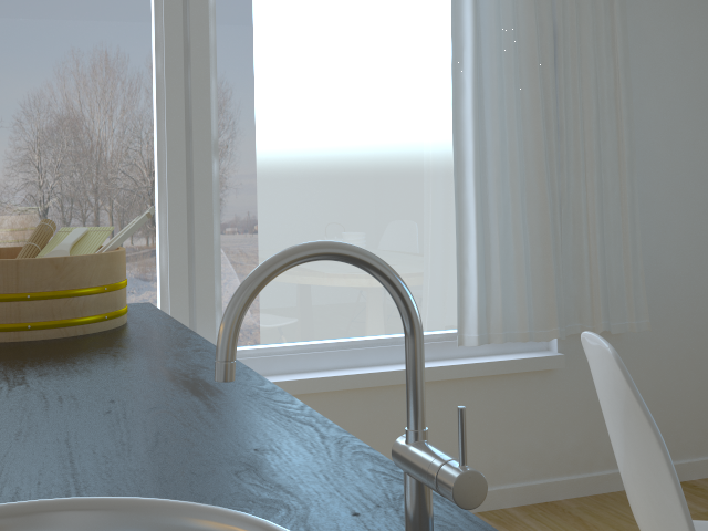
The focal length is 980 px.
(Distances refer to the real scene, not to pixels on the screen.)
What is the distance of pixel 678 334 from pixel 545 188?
2.94 ft

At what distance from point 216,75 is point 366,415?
1282mm

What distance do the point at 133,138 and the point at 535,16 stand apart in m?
1.50

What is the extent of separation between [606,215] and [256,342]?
4.56ft

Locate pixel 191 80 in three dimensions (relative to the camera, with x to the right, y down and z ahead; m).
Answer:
(-0.54, -0.62, 3.22)

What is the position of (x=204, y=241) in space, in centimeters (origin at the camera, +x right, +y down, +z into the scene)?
(-50, -8, 327)

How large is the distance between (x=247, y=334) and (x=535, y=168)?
1185 mm

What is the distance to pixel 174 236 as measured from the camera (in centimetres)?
324

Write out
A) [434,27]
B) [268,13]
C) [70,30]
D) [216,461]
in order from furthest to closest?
[434,27]
[268,13]
[70,30]
[216,461]

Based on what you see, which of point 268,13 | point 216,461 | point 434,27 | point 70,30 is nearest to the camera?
point 216,461

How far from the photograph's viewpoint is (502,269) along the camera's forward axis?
349cm

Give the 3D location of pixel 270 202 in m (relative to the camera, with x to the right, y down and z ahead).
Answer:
(-0.29, -0.22, 3.38)

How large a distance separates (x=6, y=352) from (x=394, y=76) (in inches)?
89.0

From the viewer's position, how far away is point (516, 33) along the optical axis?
3.50 m

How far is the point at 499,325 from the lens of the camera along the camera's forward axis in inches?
138

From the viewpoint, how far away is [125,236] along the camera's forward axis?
6.20 feet

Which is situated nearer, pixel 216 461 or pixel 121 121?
pixel 216 461

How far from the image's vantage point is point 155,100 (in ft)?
10.5

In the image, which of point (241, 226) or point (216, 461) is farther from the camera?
point (241, 226)

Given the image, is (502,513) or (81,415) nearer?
(81,415)

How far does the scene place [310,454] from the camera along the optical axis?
3.08ft

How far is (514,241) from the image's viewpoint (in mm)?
3519

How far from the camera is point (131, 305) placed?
6.83 feet
